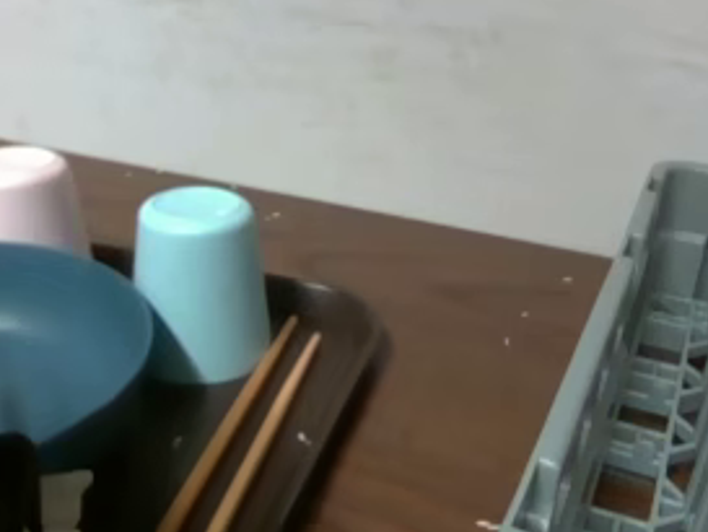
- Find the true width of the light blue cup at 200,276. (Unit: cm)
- roughly 6.0 cm
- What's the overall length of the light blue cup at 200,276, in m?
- Approximately 0.100 m.
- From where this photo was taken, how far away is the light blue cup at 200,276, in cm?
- Roughly 40.7 cm from the viewpoint.
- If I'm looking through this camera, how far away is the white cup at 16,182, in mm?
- Somewhere near 440 mm.
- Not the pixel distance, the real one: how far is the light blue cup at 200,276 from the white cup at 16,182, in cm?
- The distance is about 12.1 cm.
